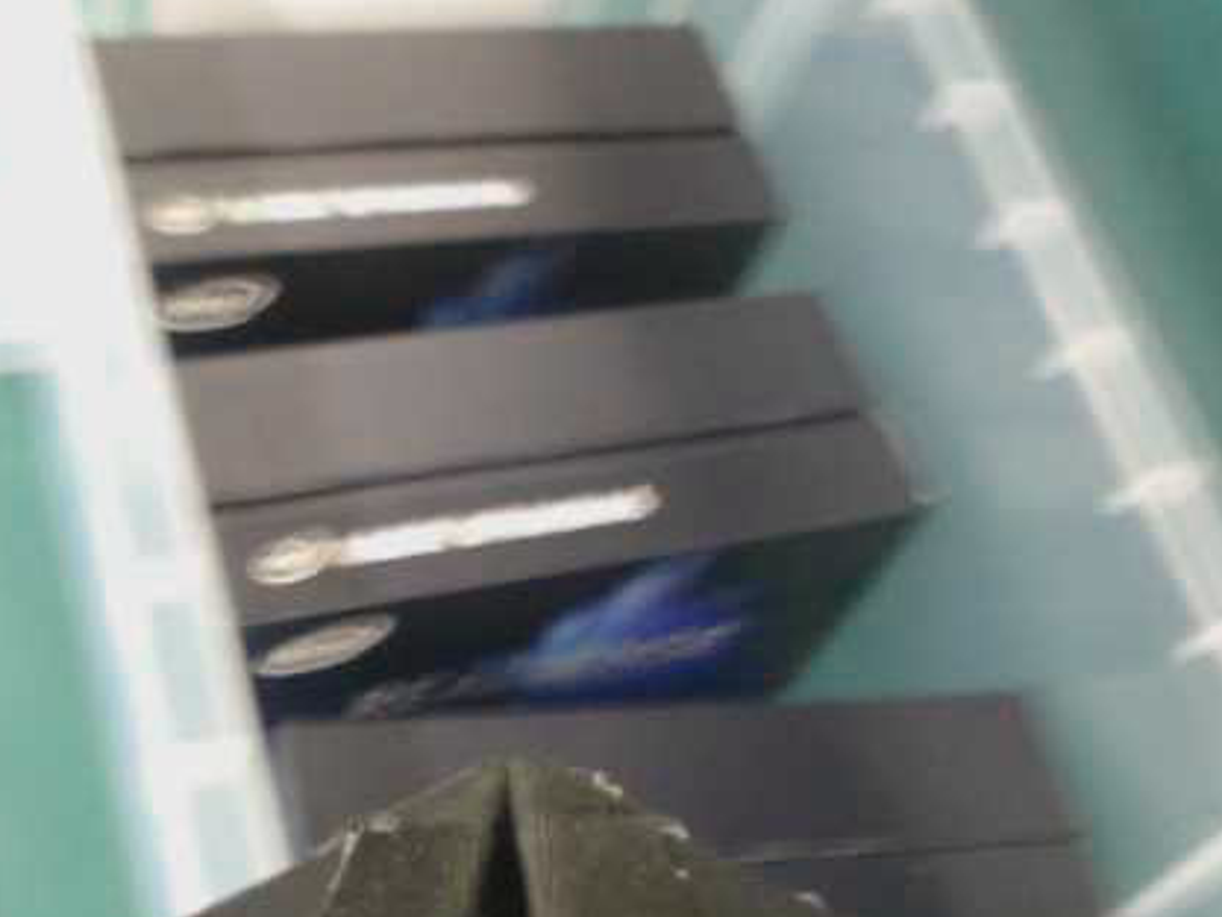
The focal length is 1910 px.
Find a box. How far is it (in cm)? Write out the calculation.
Location: (330, 186)
Endpoints: (134, 195), (762, 179)
Size in pixels = sqrt((762 - 134)^2 + (195 - 179)^2) = 628 px
Real size ≈ 13.3 cm
Depth = focal length * real size / size in pixels = 1910 * 13.3 / 628 = 40.5 cm
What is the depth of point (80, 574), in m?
0.452
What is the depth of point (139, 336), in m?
0.298
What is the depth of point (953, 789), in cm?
34.4
